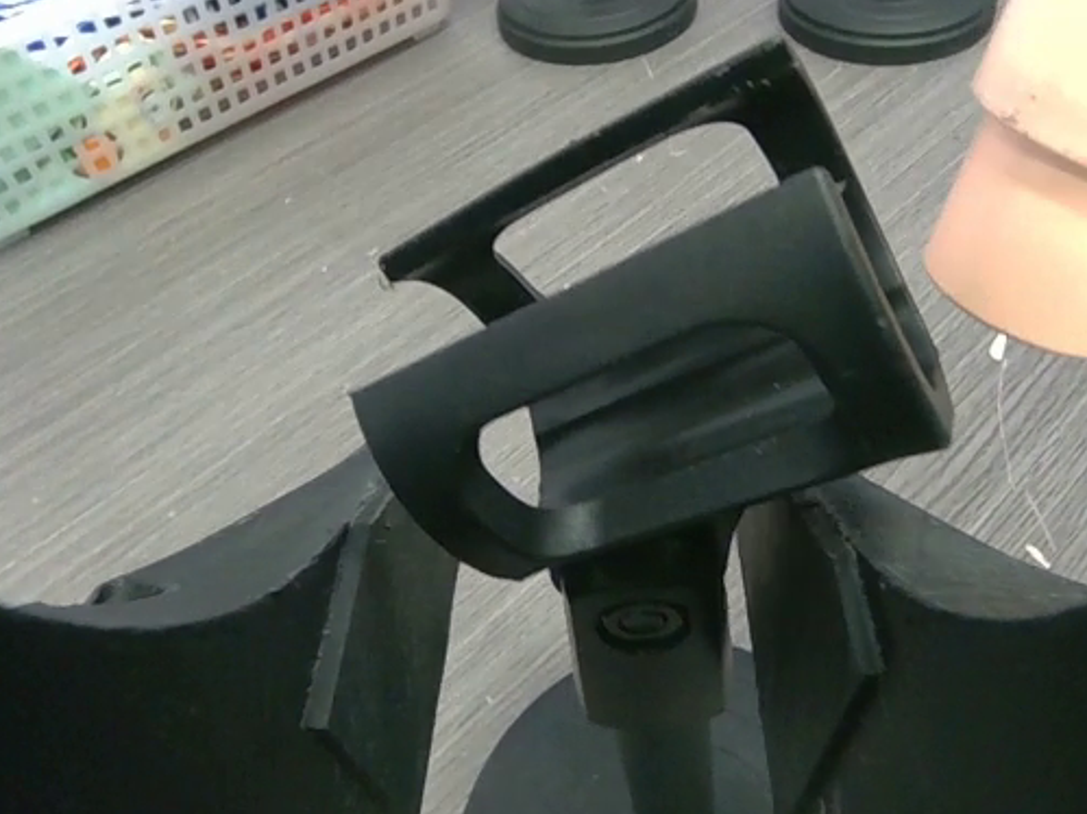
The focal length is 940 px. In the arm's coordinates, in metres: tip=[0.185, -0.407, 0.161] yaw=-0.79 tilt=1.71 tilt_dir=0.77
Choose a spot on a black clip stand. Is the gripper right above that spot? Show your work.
Black clip stand: at (715, 390)
Going straight down, the gripper lands at: (654, 783)
Error right in the picture ≈ 0.016 m
Error up in the picture ≈ -0.035 m (measured in the arm's xy plane; from this camera angle, the point appears above the landing spot)
Picture right, in the arm's axes = (cos(yaw), sin(yaw)) = (cos(-0.79), sin(-0.79)) = (0.704, -0.710)
Picture up, in the arm's axes = (-sin(yaw), cos(yaw)) = (0.710, 0.704)
Move = error right × picture right + error up × picture up = 0.016 × (0.704, -0.710) + (-0.035) × (0.710, 0.704) = (-0.014, -0.036) m
New position = tip + move = (0.185, -0.407) + (-0.014, -0.036) = (0.171, -0.443) m
Length of the move = √((-0.014)² + (-0.036)²) = 0.039 m
Lined up (within 0.02 m)? 0.039 ≥ 0.02, so no
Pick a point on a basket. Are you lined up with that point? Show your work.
Basket: at (35, 107)
Going straight down, the gripper lands at: (654, 783)
Error right in the picture ≈ -0.249 m
Error up in the picture ≈ 0.251 m
Picture right, in the arm's axes = (cos(yaw), sin(yaw)) = (cos(-0.79), sin(-0.79)) = (0.704, -0.710)
Picture up, in the arm's axes = (-sin(yaw), cos(yaw)) = (0.710, 0.704)
Move = error right × picture right + error up × picture up = -0.249 × (0.704, -0.710) + 0.251 × (0.710, 0.704) = (0.003, 0.353) m
New position = tip + move = (0.185, -0.407) + (0.003, 0.353) = (0.188, -0.054) m
Length of the move = √(0.003² + 0.353²) = 0.353 m
Lined up (within 0.02 m)? 0.353 ≥ 0.02, so no
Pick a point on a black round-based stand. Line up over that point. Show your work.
Black round-based stand: at (550, 784)
Going straight down, the gripper lands at: (654, 783)
Error right in the picture ≈ -0.028 m
Error up in the picture ≈ 0.001 m
Picture right, in the arm's axes = (cos(yaw), sin(yaw)) = (cos(-0.79), sin(-0.79)) = (0.704, -0.710)
Picture up, in the arm's axes = (-sin(yaw), cos(yaw)) = (0.710, 0.704)
Move = error right × picture right + error up × picture up = -0.028 × (0.704, -0.710) + 0.001 × (0.710, 0.704) = (-0.019, 0.021) m
New position = tip + move = (0.185, -0.407) + (-0.019, 0.021) = (0.166, -0.386) m
Length of the move = √((-0.019)² + 0.021²) = 0.028 m
Lined up already (within 0.02 m)? 0.028 ≥ 0.02, so no
